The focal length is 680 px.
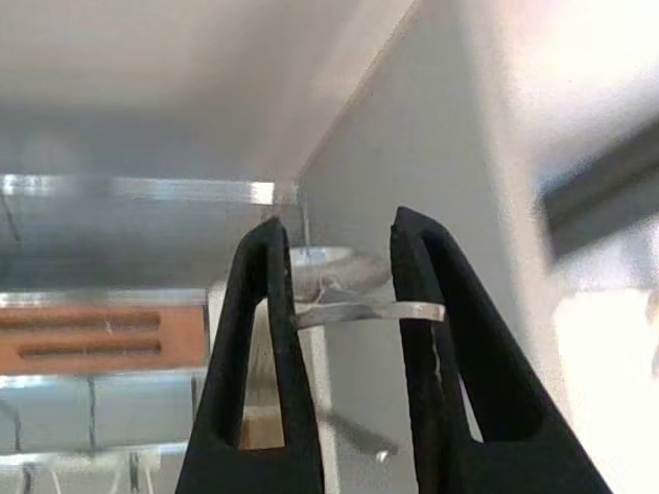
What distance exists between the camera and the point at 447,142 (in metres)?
0.387

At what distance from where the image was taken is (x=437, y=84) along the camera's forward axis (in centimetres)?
40.0

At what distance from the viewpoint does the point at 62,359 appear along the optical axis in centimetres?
47.0

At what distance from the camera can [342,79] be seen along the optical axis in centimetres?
58.8

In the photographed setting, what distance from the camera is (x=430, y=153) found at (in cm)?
40.7
